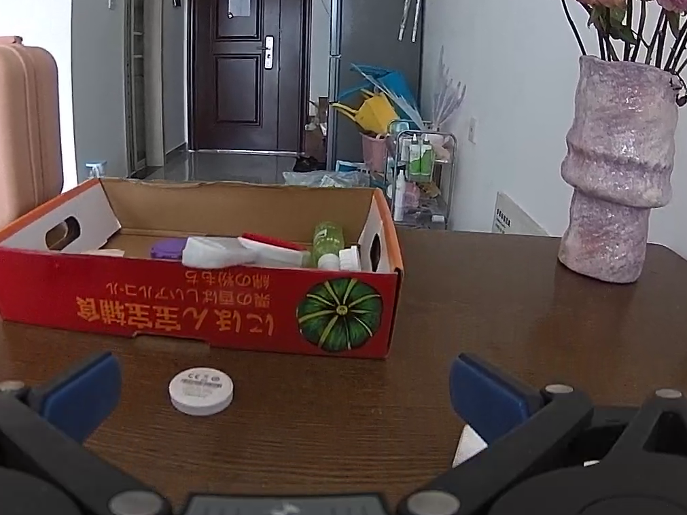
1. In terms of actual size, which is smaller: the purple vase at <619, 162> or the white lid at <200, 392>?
the white lid
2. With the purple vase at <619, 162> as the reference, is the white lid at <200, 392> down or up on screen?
down
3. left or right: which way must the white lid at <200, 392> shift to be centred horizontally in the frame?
right
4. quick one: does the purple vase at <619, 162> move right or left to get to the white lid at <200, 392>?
left
